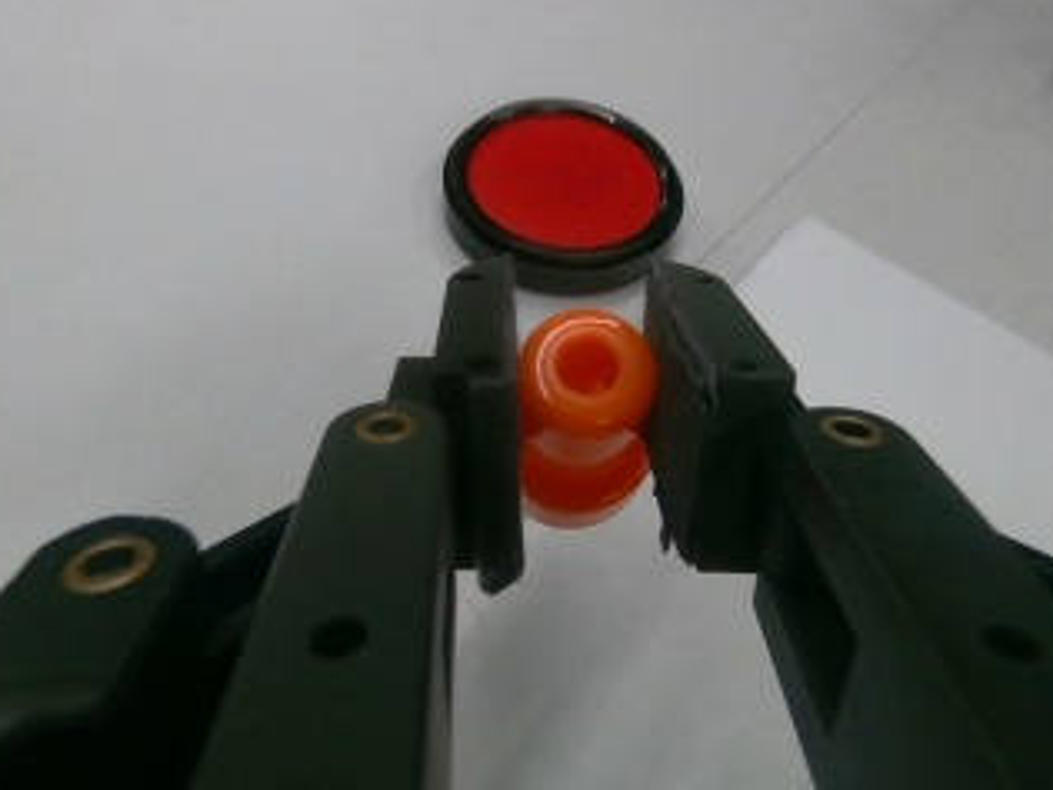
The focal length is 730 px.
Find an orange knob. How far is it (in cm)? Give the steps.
Position in the image: (584, 358)
Edge pixels: (588, 311), (588, 525)
Span in pixels = 525 − 311 = 214 px
Actual span ≈ 3.2 cm
Depth = focal length × actual span / span in pixels = 730 × 3.2 / 214 = 10.9 cm
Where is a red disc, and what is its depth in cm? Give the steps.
Position in the image: (568, 181)
Edge pixels: (471, 181), (661, 181)
Span in pixels = 661 − 471 = 190 px
Actual span ≈ 5.5 cm
Depth = focal length × actual span / span in pixels = 730 × 5.5 / 190 = 21.1 cm
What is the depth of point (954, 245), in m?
0.226
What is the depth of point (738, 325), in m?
0.094
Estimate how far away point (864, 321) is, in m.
0.205
